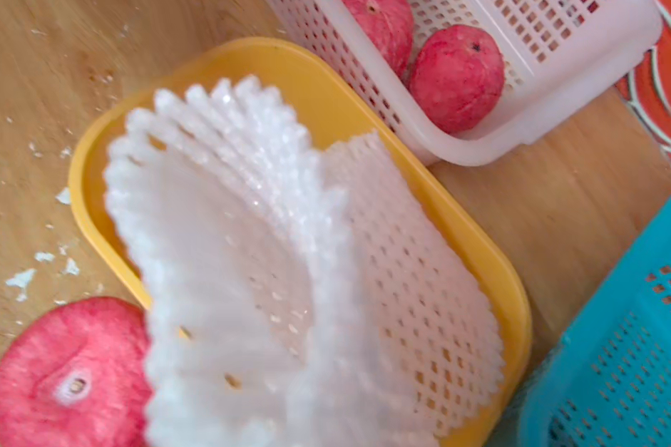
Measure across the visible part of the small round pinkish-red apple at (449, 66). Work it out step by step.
True span: about 6.6 cm
Endpoints: (425, 42), (492, 109)
Apparent span = sqrt((492 - 425)^2 + (109 - 42)^2) = 95 px
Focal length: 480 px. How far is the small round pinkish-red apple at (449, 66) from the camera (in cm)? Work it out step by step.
Distance = focal length * true span / apparent span = 480 * 6.6 / 95 = 33.3 cm
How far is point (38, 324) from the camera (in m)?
0.20
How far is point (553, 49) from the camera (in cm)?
43.9
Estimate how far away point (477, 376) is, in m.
0.26
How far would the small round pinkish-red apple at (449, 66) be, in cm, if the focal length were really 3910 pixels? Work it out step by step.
Distance = focal length * true span / apparent span = 3910 * 6.6 / 95 = 271.6 cm
